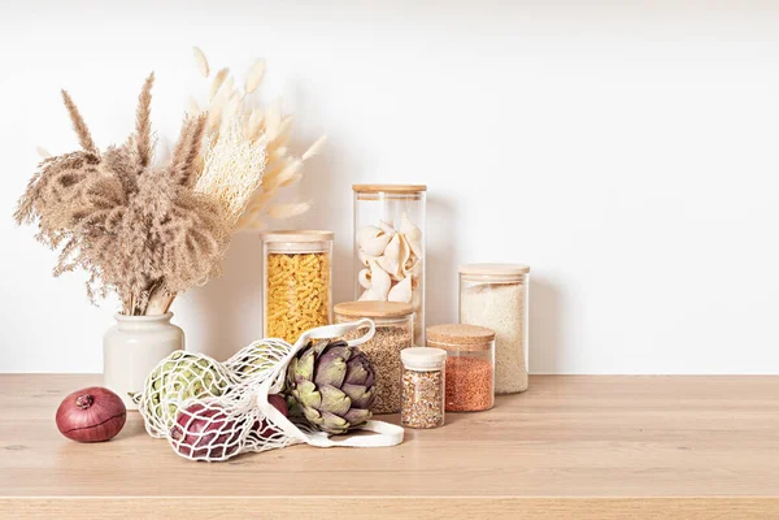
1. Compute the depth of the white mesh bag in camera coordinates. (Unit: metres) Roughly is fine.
Roughly 1.3 meters.
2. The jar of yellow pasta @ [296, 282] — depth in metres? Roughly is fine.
The camera is 1.5 meters from the jar of yellow pasta @ [296, 282].
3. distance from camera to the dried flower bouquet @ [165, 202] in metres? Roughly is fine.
That's 1.4 meters.
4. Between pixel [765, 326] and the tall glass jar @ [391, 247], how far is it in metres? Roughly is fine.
The distance is about 0.6 meters.
